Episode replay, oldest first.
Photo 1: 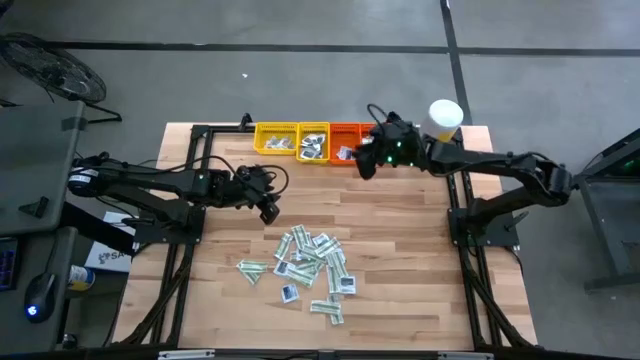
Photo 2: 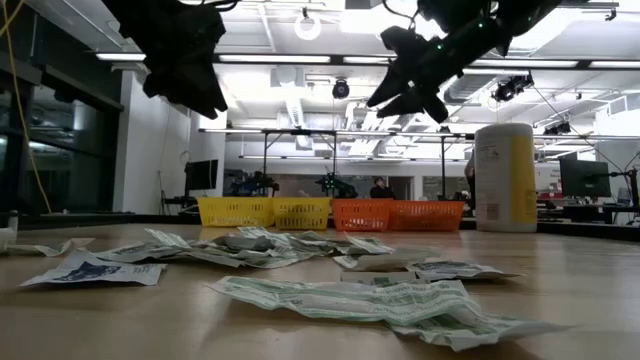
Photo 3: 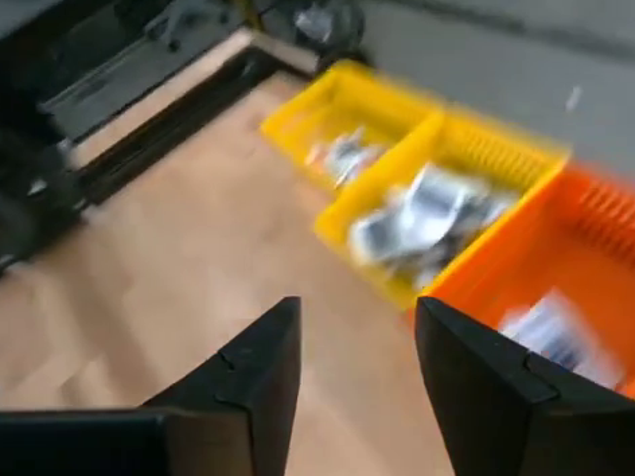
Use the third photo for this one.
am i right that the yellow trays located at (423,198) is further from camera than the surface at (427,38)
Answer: No
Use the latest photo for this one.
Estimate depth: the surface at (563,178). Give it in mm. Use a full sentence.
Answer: The z-distance from the camera to the surface at (563,178) is 292 mm.
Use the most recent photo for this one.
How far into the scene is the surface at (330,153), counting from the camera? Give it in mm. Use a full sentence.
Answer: The camera is separated from the surface at (330,153) by 446 mm.
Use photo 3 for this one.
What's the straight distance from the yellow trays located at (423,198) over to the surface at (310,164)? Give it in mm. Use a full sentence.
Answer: The yellow trays located at (423,198) and the surface at (310,164) are 141 mm apart.
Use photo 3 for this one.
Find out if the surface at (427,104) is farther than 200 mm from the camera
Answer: Yes
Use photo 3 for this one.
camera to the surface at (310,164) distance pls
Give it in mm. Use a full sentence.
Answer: The camera is separated from the surface at (310,164) by 428 mm.
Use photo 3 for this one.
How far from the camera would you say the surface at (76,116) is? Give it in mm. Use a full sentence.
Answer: The surface at (76,116) is at a depth of 3133 mm.
